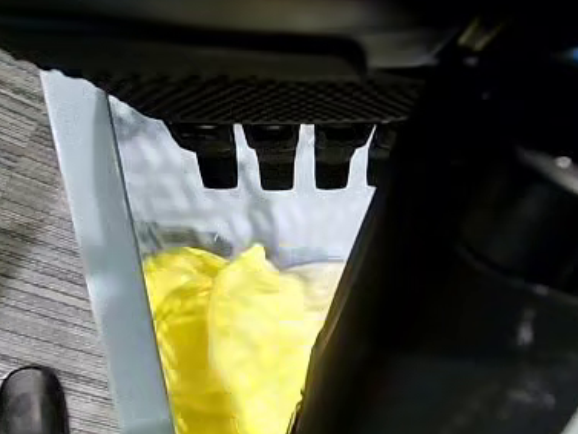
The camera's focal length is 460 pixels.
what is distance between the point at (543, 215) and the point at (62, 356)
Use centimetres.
63.7 centimetres.

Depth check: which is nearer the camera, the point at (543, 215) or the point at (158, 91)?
The point at (543, 215).

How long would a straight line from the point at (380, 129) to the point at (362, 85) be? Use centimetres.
3.6 centimetres.

